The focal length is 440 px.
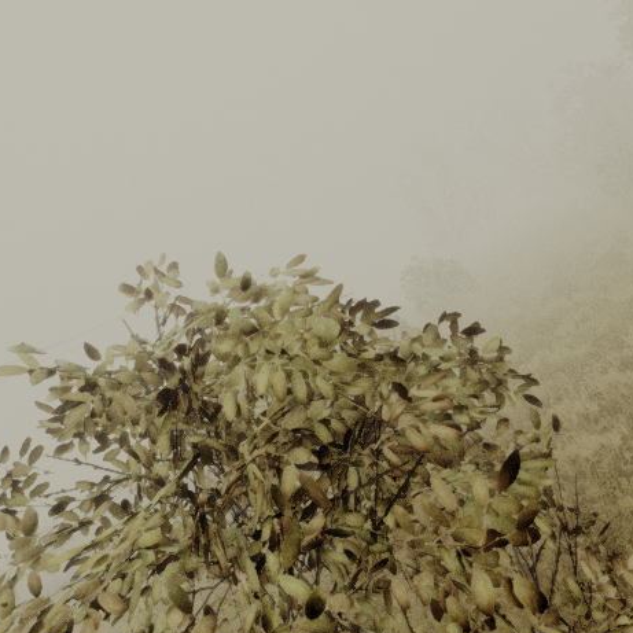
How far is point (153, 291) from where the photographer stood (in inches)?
112

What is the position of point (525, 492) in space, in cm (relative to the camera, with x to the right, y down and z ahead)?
(80, 66, 177)

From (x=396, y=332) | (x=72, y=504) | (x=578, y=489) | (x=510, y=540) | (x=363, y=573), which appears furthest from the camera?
(x=72, y=504)

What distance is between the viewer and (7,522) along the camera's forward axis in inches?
90.8

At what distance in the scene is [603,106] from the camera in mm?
26475

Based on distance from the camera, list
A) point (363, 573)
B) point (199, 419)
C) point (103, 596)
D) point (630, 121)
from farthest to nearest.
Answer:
1. point (630, 121)
2. point (363, 573)
3. point (199, 419)
4. point (103, 596)

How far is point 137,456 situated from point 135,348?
681mm

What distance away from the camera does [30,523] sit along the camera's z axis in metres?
2.37

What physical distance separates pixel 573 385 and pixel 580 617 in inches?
174

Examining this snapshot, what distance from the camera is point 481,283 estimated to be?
18.9 m

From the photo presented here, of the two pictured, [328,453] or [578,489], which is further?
[578,489]

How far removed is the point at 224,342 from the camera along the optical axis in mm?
2205

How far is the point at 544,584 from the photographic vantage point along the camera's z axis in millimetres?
3663

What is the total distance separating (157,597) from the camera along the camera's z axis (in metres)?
1.92

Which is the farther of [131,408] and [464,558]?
[131,408]

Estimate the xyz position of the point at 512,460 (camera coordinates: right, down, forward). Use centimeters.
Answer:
(74, 53, 172)

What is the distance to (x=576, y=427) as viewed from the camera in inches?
214

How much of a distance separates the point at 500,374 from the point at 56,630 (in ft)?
8.89

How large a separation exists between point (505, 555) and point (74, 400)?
2.51 m

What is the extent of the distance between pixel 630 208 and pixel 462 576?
1759cm

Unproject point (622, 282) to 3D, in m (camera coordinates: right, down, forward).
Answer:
(6.34, -0.76, 9.16)

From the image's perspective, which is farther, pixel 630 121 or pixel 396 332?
pixel 630 121
